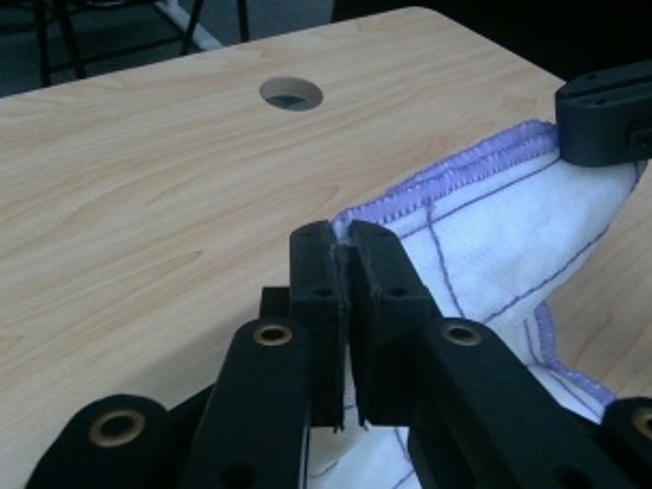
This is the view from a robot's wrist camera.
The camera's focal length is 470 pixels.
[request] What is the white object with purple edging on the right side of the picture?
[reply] A piece of cloth
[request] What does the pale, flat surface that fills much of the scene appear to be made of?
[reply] It appears to be made of wood or a wood-effect laminate.
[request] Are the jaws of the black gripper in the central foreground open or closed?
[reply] Closed
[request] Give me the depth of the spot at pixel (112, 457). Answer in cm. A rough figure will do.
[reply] 5 centimetres.
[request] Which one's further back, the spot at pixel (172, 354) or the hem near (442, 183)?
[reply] The spot at pixel (172, 354).
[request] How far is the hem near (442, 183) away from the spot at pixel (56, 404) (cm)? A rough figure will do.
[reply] 17 centimetres.
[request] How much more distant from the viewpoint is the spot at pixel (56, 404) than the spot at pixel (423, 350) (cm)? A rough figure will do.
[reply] 11 centimetres.
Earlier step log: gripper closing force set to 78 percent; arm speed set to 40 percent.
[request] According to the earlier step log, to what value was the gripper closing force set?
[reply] 78 percent
